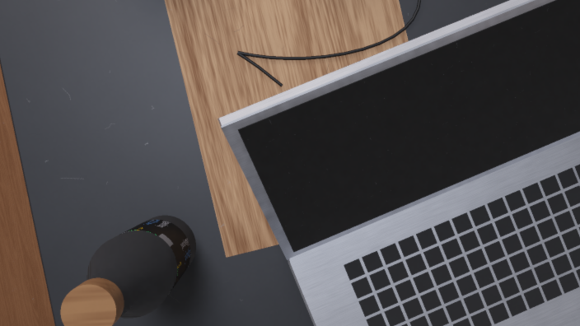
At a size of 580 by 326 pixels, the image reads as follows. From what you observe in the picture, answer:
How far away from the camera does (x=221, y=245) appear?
1.781 ft

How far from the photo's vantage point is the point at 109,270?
0.348 meters

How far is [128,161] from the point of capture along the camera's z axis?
539 millimetres

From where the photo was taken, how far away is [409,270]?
0.539 metres

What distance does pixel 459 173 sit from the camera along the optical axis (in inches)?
20.33

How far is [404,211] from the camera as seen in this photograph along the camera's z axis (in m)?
0.538

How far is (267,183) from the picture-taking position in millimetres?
417

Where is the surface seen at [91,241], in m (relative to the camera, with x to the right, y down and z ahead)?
(-0.190, 0.075, 0.538)

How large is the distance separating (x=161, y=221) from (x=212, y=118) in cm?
11.4

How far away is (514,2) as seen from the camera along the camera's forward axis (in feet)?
1.178

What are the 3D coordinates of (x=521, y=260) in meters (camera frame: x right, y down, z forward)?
(0.226, 0.095, 0.542)

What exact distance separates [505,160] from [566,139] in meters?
0.069

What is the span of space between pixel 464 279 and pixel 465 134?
0.520 feet

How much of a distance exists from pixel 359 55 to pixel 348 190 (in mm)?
152
